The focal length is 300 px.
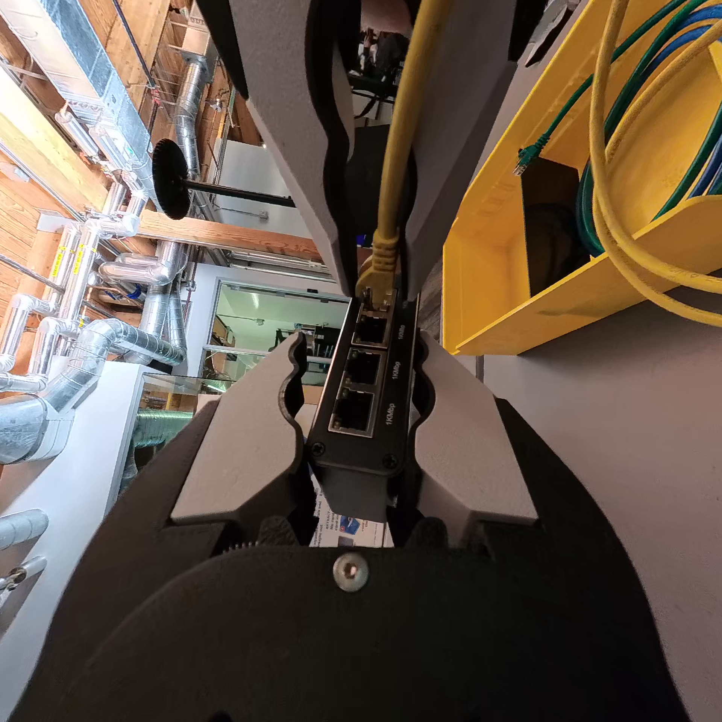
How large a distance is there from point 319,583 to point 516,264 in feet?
1.612

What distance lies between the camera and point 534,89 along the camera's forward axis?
0.945 ft

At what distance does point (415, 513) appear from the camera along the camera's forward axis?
7.9 cm

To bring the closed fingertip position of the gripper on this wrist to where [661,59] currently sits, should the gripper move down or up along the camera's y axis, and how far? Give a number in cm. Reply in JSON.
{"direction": "up", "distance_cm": 21.7}

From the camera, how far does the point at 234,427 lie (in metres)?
0.083

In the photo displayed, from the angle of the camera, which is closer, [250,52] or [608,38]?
[250,52]

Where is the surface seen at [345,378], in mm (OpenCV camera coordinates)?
(-5, 6, 99)

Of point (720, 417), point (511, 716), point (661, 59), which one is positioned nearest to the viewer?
point (511, 716)

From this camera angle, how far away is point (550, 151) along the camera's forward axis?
0.332 metres

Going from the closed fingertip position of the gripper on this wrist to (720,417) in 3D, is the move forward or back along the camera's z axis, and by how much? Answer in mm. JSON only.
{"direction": "forward", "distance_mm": 54}

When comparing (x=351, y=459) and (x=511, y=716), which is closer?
(x=511, y=716)

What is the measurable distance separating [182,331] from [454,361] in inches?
156.73

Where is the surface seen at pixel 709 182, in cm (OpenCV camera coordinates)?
(21.6, -11.1, 18.8)

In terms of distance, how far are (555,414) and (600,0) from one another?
0.353 m

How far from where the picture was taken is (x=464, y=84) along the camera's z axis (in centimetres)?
7.1

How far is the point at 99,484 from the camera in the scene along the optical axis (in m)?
2.330

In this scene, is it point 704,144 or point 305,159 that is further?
point 704,144

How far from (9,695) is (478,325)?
3756 mm

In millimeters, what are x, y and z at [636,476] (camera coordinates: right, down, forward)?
(230, 96, 253)

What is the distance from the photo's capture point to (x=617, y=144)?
273 millimetres

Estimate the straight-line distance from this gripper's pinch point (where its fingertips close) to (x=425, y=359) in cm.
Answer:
5.0

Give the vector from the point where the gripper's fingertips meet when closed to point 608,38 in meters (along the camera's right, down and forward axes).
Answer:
(0.133, -0.158, 0.009)

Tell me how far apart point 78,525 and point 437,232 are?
10.807 feet

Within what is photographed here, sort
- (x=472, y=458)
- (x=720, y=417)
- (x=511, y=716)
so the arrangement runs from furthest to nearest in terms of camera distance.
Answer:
(x=720, y=417) > (x=472, y=458) > (x=511, y=716)

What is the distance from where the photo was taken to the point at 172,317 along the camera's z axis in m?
3.412

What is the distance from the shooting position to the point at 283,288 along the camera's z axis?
14.001 feet

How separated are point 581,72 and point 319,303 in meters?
4.384
